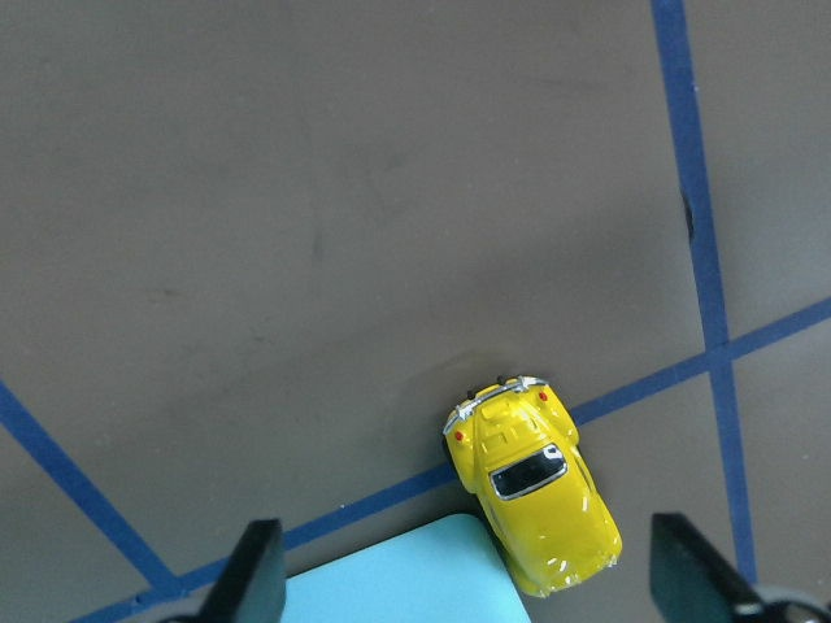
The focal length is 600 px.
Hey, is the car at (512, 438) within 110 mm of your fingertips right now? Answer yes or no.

yes

